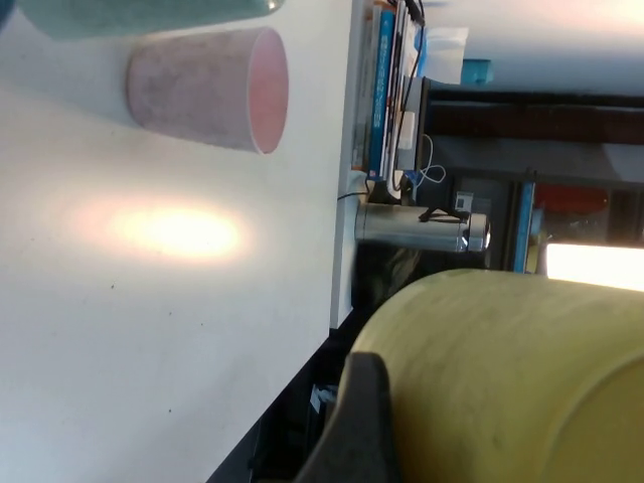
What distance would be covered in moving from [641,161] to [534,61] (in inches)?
28.08

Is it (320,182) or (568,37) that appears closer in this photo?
(320,182)

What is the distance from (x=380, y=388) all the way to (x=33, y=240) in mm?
217

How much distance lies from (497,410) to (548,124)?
1.923m

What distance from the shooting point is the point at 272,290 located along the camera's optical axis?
0.583 m

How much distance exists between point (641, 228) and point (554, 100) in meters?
0.459

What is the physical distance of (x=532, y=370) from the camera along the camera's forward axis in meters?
0.089

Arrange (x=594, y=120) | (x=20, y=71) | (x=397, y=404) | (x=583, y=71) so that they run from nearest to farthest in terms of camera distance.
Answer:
1. (x=397, y=404)
2. (x=20, y=71)
3. (x=583, y=71)
4. (x=594, y=120)

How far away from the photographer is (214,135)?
31.7cm

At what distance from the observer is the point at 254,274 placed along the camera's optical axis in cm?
53.2

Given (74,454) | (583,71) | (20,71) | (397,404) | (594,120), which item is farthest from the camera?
(594,120)

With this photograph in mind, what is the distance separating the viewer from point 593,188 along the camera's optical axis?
184.5 cm

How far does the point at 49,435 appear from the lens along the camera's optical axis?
288 millimetres

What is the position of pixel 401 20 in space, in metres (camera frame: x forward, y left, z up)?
(0.803, -0.109, 0.306)

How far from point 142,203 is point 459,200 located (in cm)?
162.3

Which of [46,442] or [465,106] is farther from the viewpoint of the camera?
[465,106]

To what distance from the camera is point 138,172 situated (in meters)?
0.338

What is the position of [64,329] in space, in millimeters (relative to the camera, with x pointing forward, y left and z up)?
(291, 120, -35)

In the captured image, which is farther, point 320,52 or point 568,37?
point 568,37

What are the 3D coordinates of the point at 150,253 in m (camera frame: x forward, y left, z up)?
(0.359, 0.098, 0.001)

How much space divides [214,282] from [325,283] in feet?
1.171

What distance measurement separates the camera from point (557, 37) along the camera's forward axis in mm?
1124

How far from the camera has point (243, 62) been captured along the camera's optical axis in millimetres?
296
